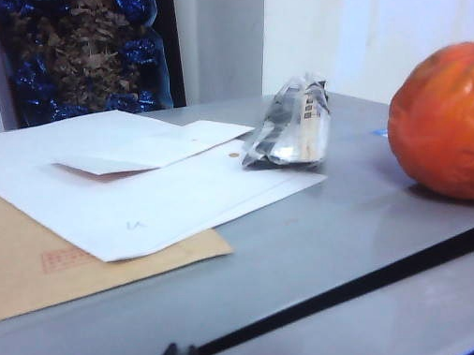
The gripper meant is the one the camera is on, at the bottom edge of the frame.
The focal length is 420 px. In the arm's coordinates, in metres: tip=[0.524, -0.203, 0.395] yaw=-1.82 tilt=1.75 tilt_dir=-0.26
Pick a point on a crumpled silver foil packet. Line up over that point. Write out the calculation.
Crumpled silver foil packet: at (290, 125)
Where the gripper would land: below the image
Gap right in the image ≈ 0.056 m
Gap up in the image ≈ 0.225 m
Image right, in the arm's axes = (cos(yaw), sin(yaw)) = (cos(-1.82), sin(-1.82)) = (-0.247, -0.969)
Image up, in the arm's axes = (-sin(yaw), cos(yaw)) = (0.969, -0.247)
Move = gap right × image right + gap up × image up = 0.056 × (-0.247, -0.969) + 0.225 × (0.969, -0.247) = (0.204, -0.110) m
Goal = tip + move = (0.524, -0.203) + (0.204, -0.110) = (0.728, -0.313) m
Distance to move = √(0.204² + (-0.110)²) = 0.232 m
Lined up already (within 0.02 m)? 0.232 ≥ 0.02, so no
